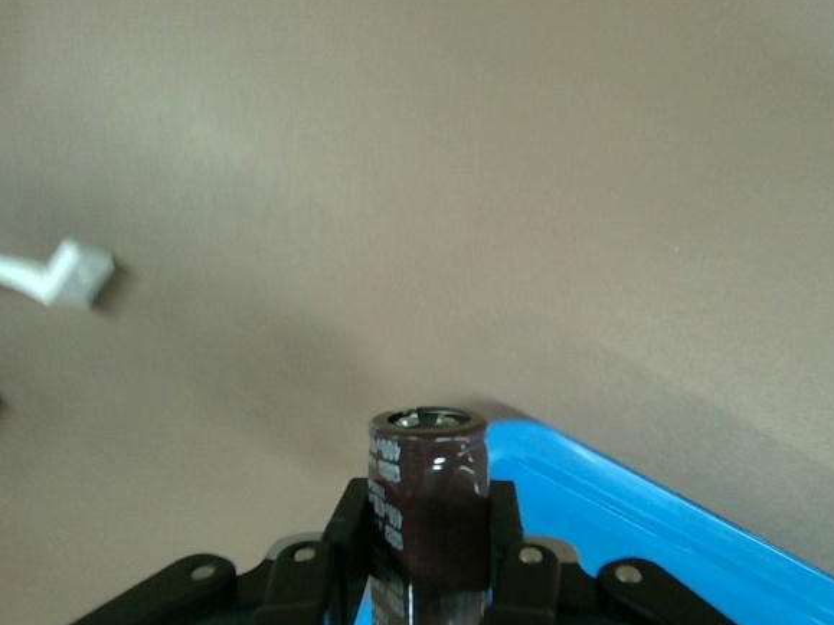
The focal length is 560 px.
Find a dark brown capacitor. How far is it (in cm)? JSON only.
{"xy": [427, 457], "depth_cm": 12.7}
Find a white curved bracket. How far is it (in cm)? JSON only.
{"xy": [78, 270], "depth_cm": 23.7}
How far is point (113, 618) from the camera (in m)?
0.096
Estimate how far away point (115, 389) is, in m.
0.258
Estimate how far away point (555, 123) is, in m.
0.261
